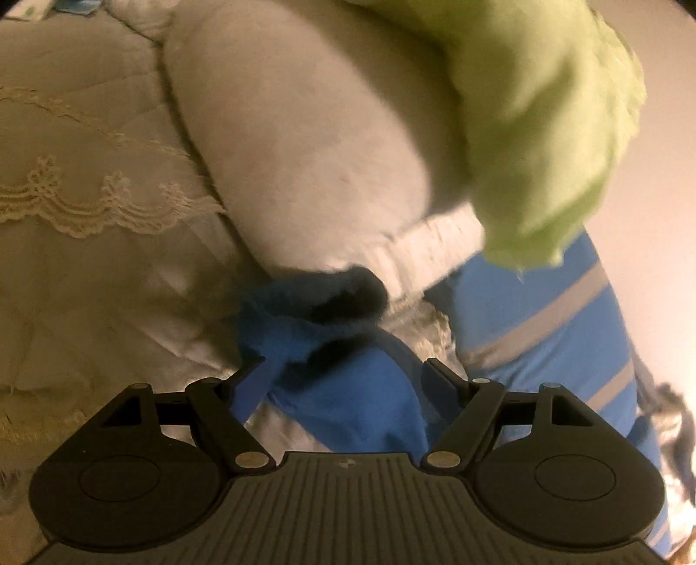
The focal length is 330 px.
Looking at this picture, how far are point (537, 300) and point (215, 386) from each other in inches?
18.90

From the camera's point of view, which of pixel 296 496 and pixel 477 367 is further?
pixel 477 367

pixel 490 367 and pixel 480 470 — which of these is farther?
pixel 490 367

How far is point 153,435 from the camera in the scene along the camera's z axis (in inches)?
2.40

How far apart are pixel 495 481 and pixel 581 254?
53.8 centimetres

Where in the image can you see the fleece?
[348, 391]

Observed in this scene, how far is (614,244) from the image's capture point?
67.5 centimetres

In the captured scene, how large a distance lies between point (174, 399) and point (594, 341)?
0.581m

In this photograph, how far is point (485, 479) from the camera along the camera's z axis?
0.052 meters

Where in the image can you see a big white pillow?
(305,144)

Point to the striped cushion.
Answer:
(544, 330)

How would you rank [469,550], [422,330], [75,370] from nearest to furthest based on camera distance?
1. [469,550]
2. [75,370]
3. [422,330]

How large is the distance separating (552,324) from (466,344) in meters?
0.147

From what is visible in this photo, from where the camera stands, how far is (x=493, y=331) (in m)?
0.455

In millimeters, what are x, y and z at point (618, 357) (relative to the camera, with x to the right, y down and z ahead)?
(486, 118, 421)

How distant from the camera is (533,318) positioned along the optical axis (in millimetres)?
439

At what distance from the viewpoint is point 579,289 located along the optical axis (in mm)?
432

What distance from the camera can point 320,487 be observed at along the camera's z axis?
53mm

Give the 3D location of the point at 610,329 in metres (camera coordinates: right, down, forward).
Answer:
(0.459, 0.065, 0.425)

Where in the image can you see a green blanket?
(544, 131)

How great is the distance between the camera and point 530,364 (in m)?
0.442

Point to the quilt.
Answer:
(87,244)
